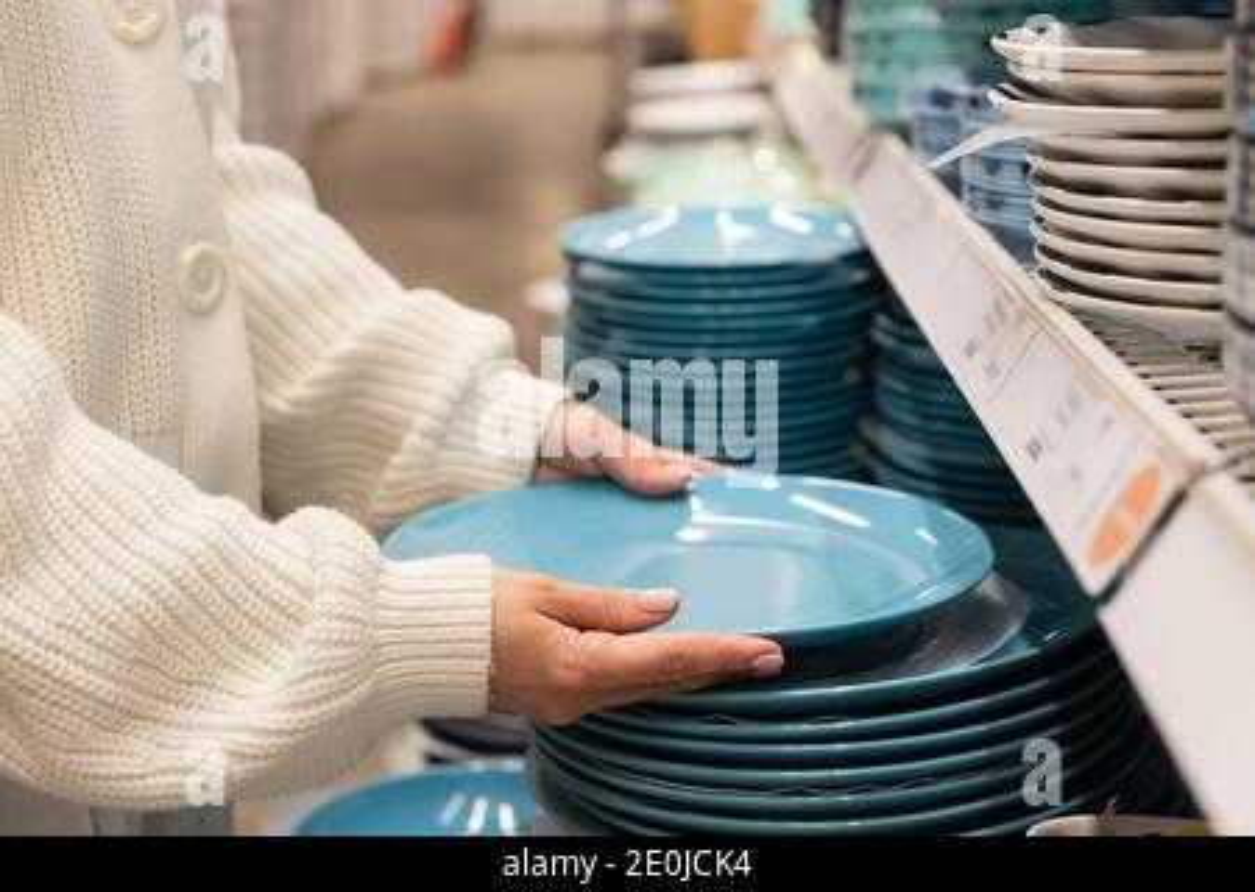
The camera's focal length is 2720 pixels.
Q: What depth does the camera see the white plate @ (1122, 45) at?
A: 157cm from the camera.
